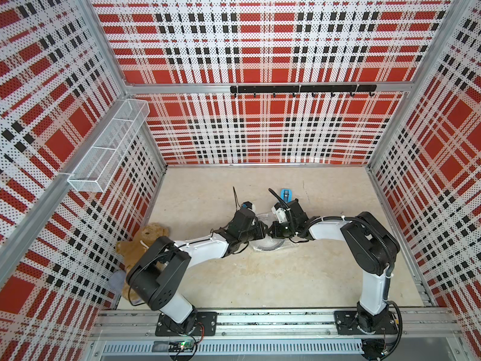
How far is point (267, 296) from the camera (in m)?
0.818
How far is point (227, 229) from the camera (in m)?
0.725
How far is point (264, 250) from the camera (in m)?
0.900
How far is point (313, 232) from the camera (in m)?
0.707
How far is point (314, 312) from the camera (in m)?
0.783
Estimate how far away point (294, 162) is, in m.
1.289
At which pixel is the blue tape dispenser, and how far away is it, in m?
(286, 195), 1.049 m
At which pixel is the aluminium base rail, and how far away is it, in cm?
(239, 331), 74.0 cm
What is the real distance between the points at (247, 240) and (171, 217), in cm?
45.5
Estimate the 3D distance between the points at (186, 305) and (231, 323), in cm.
22.8
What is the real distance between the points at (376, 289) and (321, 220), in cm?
22.6
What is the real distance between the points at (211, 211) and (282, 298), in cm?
49.2
